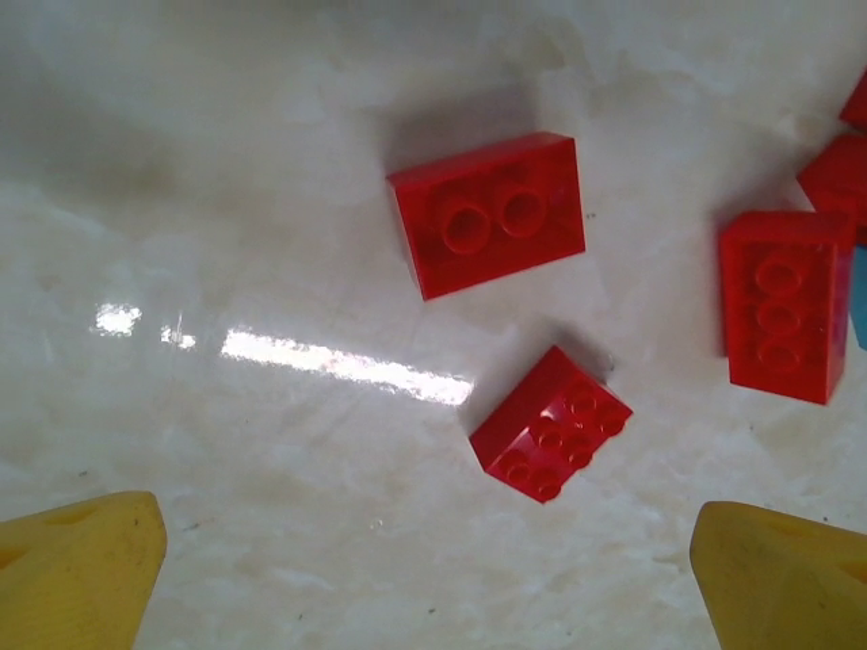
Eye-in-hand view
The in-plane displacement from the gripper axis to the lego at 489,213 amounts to 0.02 metres right and 0.04 metres up.
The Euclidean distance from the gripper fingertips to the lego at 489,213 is 0.08 metres.
